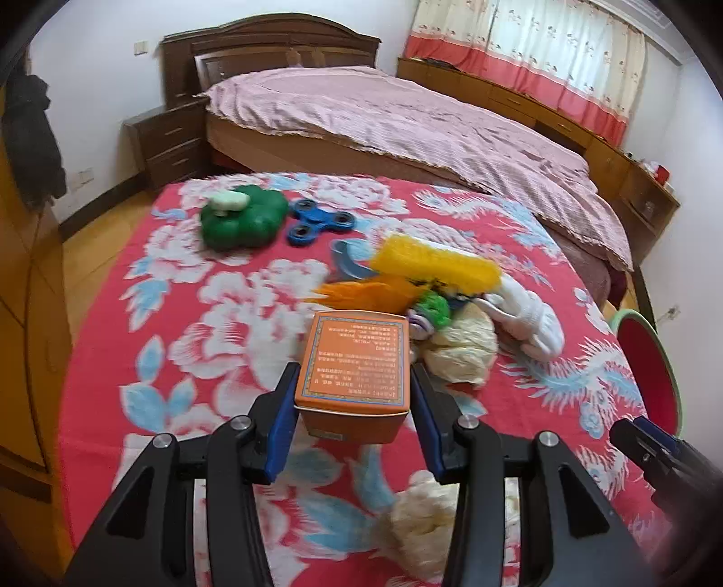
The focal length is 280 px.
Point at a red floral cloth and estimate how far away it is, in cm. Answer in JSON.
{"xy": [190, 334], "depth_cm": 17.7}
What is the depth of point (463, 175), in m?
0.649
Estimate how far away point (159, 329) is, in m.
0.174
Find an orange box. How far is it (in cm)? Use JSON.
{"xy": [356, 361], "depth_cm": 10.9}
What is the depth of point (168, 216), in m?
0.265
